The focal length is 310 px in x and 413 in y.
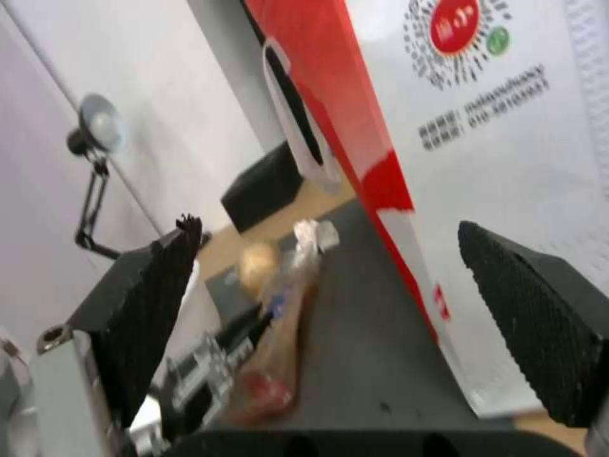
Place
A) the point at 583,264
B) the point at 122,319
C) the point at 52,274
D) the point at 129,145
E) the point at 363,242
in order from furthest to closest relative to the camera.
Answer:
1. the point at 52,274
2. the point at 129,145
3. the point at 363,242
4. the point at 583,264
5. the point at 122,319

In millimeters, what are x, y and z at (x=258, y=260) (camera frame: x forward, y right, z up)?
(558, -85, -44)

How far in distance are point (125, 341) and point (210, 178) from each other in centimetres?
98.7

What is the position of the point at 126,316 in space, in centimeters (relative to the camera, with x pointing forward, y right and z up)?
(7.8, -4.6, -1.7)

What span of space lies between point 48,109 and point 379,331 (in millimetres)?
1220

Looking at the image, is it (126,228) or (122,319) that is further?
(126,228)

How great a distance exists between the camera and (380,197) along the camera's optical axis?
208 mm

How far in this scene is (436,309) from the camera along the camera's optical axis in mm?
214

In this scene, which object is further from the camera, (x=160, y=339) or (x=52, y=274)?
(x=52, y=274)

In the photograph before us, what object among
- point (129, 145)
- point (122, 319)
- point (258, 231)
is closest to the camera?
point (122, 319)

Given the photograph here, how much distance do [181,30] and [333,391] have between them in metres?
0.803

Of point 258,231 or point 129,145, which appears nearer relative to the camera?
point 258,231

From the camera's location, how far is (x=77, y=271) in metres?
1.343

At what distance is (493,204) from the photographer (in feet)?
0.555

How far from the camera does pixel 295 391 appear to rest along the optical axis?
36.6cm

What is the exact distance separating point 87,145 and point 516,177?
97.8cm

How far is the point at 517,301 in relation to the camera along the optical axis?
0.295 feet

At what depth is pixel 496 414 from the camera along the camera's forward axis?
21.7cm

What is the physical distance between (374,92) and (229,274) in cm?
60.8

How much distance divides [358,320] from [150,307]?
1.048 feet

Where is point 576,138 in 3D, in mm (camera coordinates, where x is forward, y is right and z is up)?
(144, 127, 32)

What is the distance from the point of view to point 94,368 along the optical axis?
70 millimetres

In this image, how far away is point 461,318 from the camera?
8.04 inches
